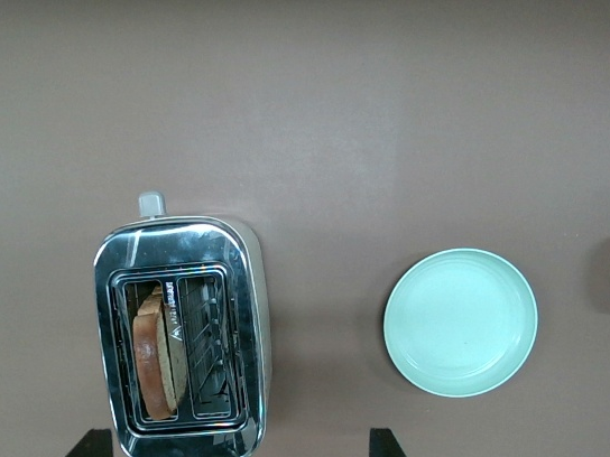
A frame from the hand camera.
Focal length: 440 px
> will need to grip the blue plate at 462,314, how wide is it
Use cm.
19.8 cm
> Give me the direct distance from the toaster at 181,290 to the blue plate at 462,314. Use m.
0.380 m
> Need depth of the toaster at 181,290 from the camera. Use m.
0.412 m
